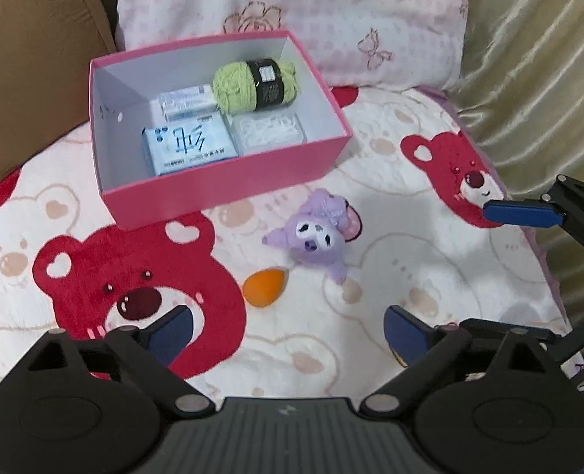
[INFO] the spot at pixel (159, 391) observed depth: 6.3 cm
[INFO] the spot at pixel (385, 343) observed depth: 38.2 cm
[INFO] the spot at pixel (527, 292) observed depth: 45.8 cm
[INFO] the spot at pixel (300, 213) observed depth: 40.9 cm
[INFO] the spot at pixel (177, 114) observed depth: 41.5 cm
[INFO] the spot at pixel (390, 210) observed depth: 45.8 cm
